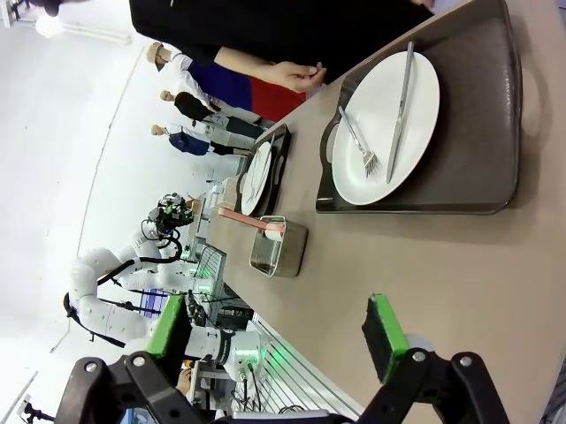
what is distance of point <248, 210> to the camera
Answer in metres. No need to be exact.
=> Depth: 1.05m.
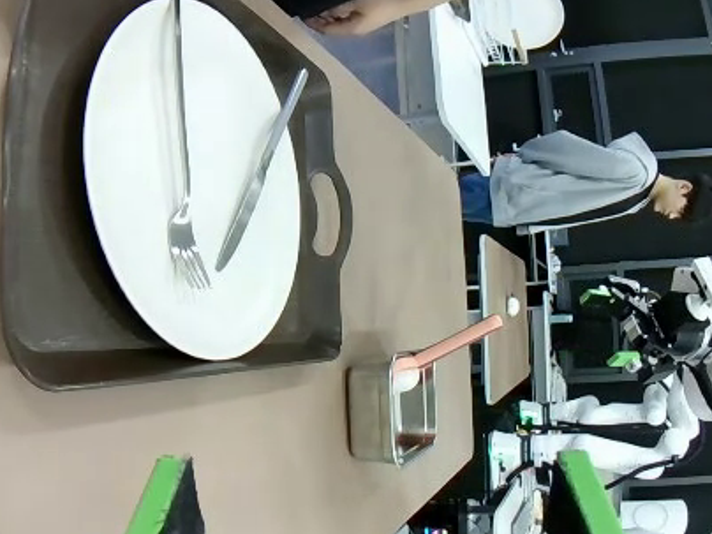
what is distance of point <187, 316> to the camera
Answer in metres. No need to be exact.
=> Depth: 0.41m.
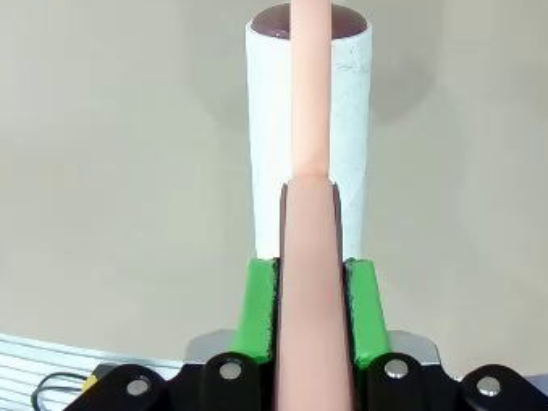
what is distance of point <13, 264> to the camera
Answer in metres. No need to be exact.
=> Depth: 0.45m.
